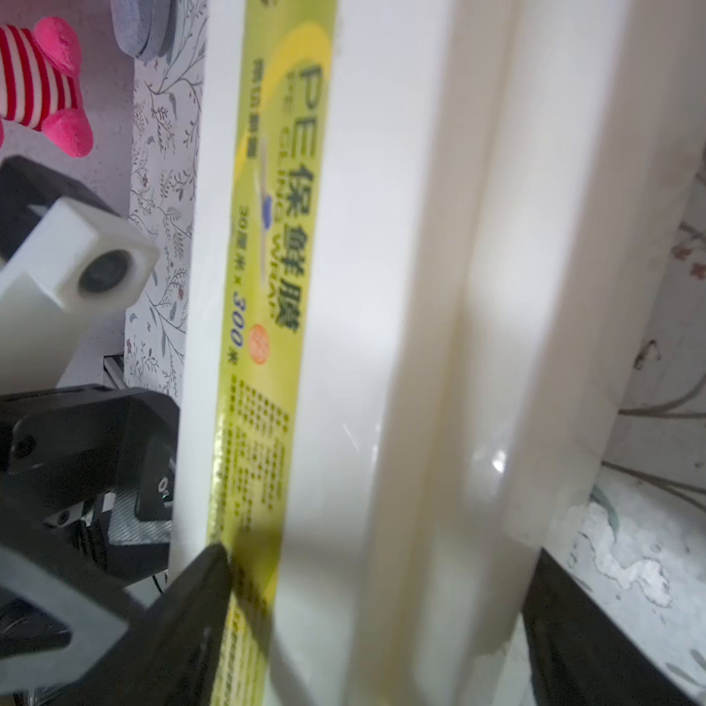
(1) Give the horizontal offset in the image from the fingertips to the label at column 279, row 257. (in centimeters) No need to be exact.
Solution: Probably 2 cm left.
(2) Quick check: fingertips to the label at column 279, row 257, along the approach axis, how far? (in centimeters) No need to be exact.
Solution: Looks like 1 cm.
